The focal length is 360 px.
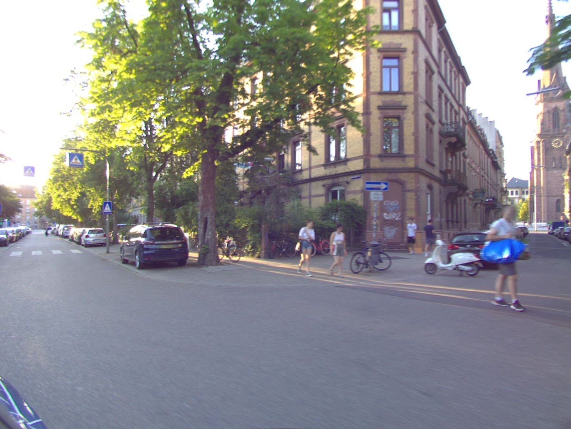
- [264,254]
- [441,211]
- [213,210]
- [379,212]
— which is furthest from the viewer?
[441,211]

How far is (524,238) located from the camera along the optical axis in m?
6.42

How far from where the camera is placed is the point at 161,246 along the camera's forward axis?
42.8 ft

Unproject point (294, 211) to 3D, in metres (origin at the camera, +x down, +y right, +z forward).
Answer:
(-0.14, 0.50, 18.20)

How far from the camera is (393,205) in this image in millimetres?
20250

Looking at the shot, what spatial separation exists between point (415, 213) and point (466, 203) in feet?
58.8

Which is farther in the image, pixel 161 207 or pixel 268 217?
pixel 161 207

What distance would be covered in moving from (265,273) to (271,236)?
4.66 m

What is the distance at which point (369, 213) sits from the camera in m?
20.1

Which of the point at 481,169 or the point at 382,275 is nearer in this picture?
the point at 382,275

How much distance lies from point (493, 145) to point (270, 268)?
227 feet

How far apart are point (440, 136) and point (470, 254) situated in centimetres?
1737

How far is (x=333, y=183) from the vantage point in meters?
22.3

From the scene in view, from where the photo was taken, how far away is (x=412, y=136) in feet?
66.6

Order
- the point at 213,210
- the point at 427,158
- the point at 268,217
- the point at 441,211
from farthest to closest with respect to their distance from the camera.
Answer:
1. the point at 441,211
2. the point at 427,158
3. the point at 268,217
4. the point at 213,210

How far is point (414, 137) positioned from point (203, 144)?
12.9 meters

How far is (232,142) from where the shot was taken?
15.6 m

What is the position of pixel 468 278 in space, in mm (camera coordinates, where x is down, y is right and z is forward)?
(1838, 5390, 10485)

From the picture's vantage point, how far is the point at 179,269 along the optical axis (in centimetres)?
1335

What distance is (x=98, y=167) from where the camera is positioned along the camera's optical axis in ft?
91.0

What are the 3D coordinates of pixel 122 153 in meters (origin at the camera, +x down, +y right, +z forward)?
(-3.93, -10.85, 23.87)

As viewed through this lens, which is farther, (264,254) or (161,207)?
(161,207)

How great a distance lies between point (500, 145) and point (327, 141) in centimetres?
7051
